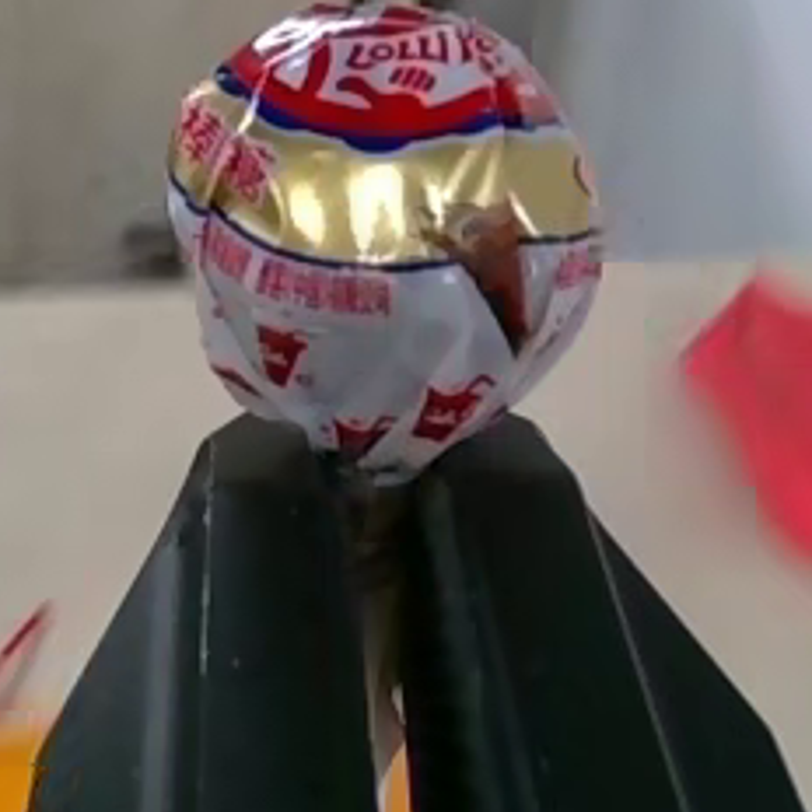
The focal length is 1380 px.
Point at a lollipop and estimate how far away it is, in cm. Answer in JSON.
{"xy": [386, 285], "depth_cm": 7.5}
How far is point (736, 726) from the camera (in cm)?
6.6
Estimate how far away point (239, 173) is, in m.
0.08
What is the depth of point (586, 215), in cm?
7.9
